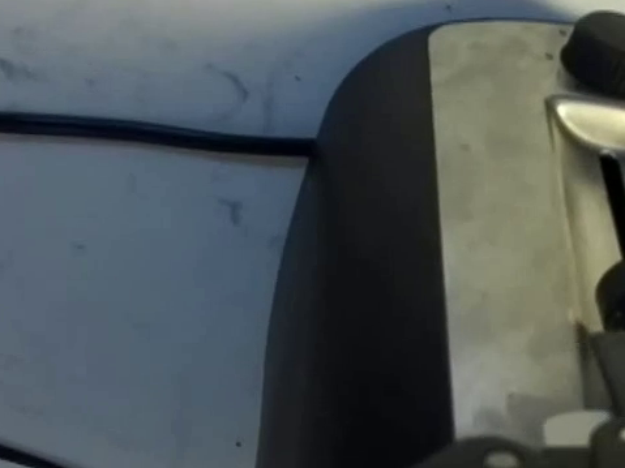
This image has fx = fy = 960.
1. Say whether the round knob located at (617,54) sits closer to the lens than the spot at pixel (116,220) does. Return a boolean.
True
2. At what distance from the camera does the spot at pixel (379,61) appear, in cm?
28.7 cm.
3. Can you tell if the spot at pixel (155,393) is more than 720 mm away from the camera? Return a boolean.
False
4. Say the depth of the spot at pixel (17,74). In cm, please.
33.3 cm.
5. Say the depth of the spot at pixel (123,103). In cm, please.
33.5 cm.
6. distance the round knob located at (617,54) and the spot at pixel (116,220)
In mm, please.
198 mm.
